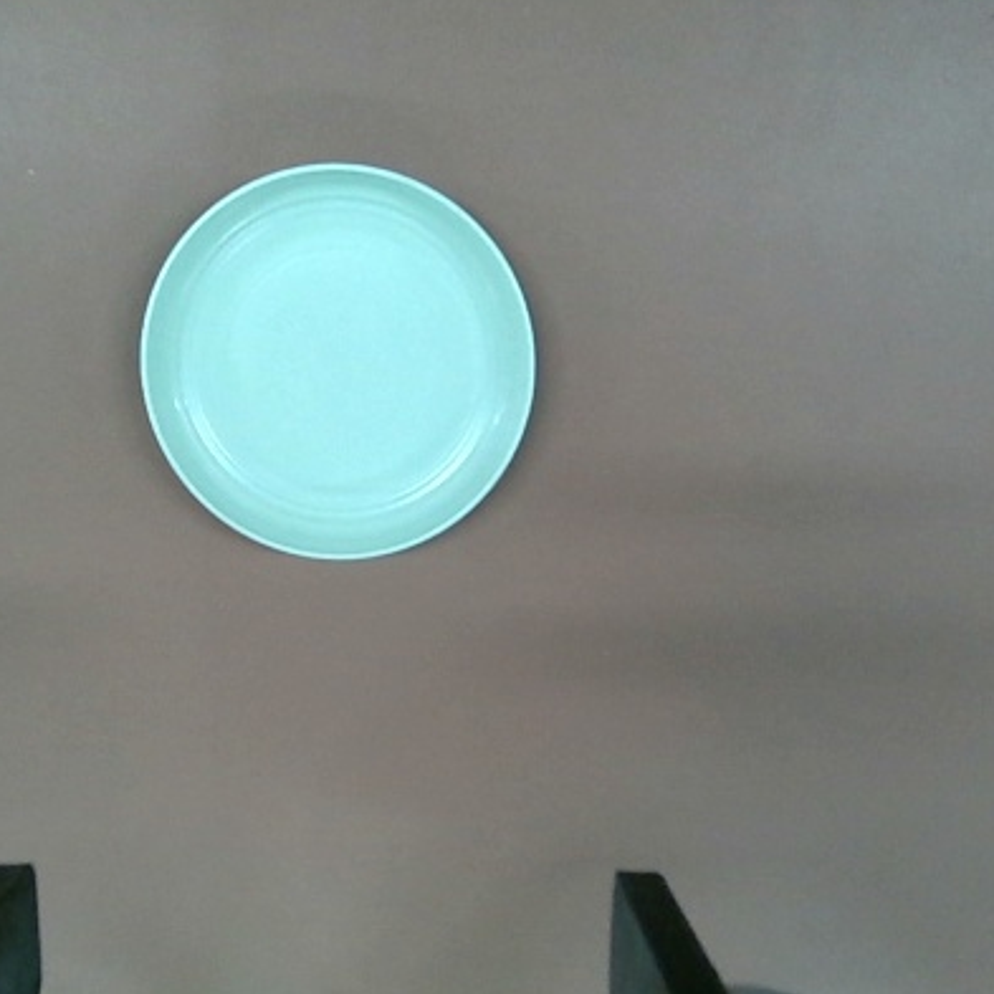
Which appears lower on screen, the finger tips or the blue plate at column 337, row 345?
The finger tips
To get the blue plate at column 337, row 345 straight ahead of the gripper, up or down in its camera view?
Up
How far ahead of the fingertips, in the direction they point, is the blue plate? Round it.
36 centimeters
